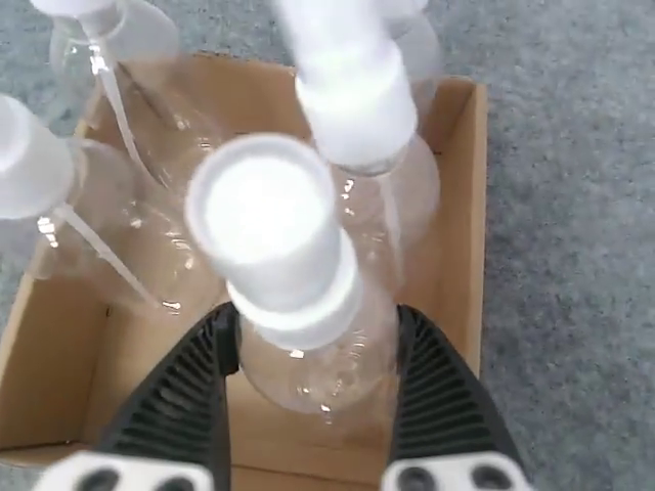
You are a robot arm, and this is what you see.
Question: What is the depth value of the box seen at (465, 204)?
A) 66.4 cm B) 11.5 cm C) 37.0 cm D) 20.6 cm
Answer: D

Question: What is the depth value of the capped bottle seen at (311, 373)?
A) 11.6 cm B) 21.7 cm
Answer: A

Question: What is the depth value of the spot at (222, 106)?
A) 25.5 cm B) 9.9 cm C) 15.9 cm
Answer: A

